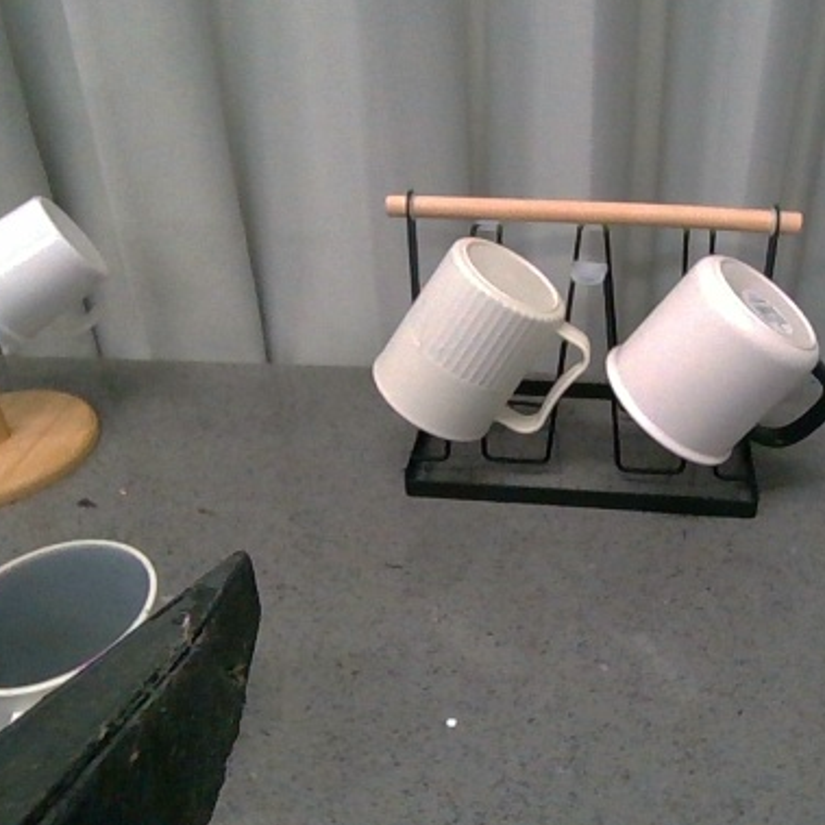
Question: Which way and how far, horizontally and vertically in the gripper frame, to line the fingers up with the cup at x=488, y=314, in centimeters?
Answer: Left by 3.0 cm and down by 13.5 cm.

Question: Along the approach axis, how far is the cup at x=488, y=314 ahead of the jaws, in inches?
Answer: Around 13.8 in.

